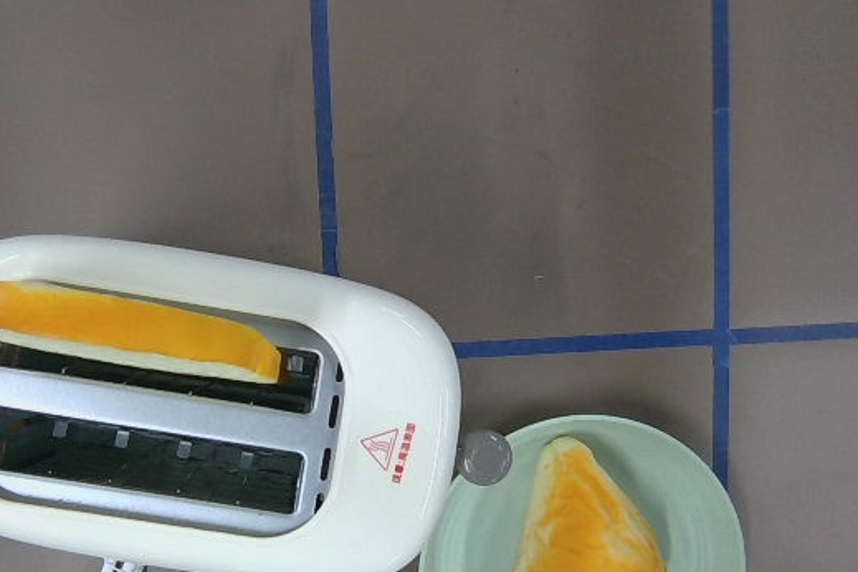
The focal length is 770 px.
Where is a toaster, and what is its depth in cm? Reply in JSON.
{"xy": [308, 476], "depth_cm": 31.4}
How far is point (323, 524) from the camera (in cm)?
31.1
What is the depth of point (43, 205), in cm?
46.0
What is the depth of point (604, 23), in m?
0.453
